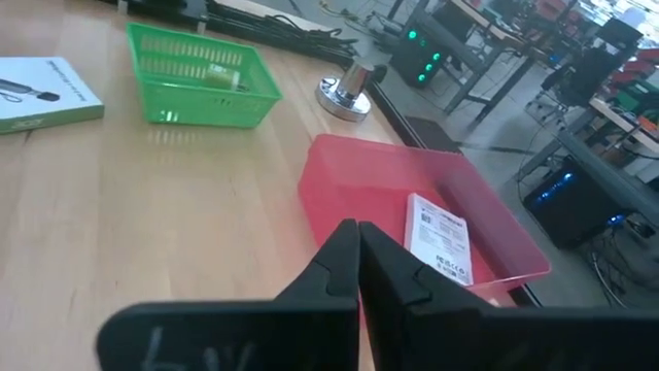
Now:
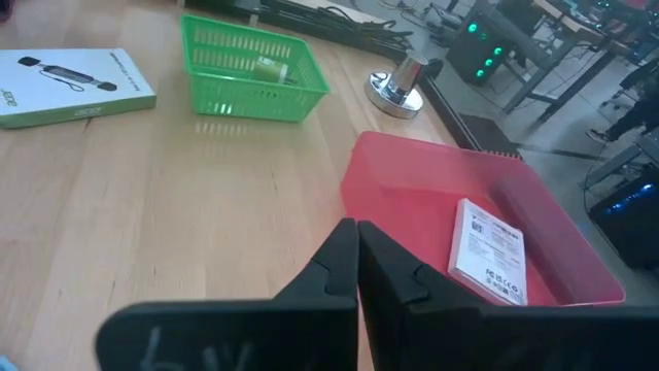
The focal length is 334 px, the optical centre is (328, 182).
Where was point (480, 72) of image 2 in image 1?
[421, 77]
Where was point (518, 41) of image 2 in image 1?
[454, 47]
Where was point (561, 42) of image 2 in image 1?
[491, 49]
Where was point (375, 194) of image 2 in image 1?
[332, 192]
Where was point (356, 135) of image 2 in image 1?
[311, 138]
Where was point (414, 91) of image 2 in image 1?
[362, 95]
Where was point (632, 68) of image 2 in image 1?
[550, 71]
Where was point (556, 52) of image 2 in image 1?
[487, 57]
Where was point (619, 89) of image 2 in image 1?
[540, 90]
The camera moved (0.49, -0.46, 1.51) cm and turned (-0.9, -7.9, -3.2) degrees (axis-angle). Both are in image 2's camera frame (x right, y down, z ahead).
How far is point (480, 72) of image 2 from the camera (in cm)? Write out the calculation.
Same point in image 1: (421, 77)
Lens distortion: small
Without the rotation = (421, 77) rotated by (0.9, 7.9, 3.2) degrees = (480, 73)
Disparity in y = 73 - 72 = 1 px, too small to triangulate
Depth: about 325.4 cm
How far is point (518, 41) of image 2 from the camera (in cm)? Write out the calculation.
Same point in image 1: (454, 47)
Lens distortion: small
Without the rotation = (454, 47) rotated by (0.9, 7.9, 3.2) degrees = (519, 41)
Disparity in x = 519 - 518 = 1 px, too small to triangulate
Depth: about 301.1 cm
